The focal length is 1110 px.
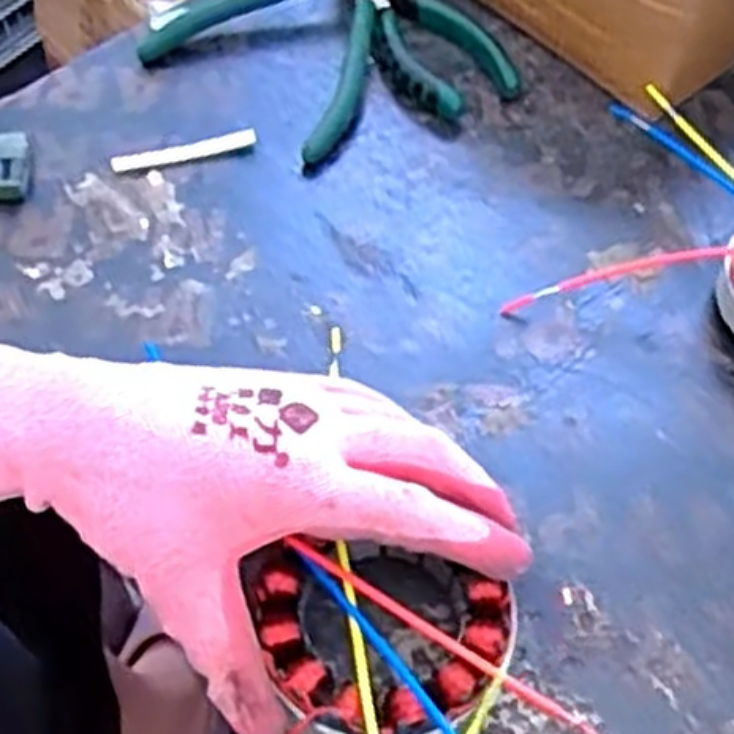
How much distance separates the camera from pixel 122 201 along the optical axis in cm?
50.7

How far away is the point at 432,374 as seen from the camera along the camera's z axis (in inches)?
18.01

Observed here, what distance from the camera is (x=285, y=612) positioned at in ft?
1.203

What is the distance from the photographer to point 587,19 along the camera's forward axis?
0.537 metres

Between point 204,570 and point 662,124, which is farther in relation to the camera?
point 662,124

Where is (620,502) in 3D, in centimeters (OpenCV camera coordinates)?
(9.9, 5.2, 42.6)

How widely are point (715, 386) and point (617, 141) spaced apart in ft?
0.470

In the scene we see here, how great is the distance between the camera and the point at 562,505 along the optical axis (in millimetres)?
424

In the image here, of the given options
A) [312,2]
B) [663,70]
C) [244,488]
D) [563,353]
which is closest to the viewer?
[244,488]

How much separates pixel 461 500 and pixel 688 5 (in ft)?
0.863

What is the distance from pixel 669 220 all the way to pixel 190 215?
0.218m

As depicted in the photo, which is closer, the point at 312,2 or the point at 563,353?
the point at 563,353

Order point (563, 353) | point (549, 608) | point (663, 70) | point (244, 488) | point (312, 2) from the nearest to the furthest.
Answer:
1. point (244, 488)
2. point (549, 608)
3. point (563, 353)
4. point (663, 70)
5. point (312, 2)

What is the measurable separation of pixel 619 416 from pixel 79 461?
0.737 ft

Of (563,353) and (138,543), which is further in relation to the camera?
(563,353)

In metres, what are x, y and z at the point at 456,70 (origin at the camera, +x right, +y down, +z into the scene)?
(0.046, -0.150, 0.563)

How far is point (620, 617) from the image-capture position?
0.398 metres

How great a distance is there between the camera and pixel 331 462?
0.344 meters

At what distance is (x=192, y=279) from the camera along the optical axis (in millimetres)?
483

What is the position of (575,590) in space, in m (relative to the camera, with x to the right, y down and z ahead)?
(0.076, 0.082, 0.402)

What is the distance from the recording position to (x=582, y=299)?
47.8cm

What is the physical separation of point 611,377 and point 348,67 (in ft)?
0.690

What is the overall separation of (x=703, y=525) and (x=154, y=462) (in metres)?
0.214
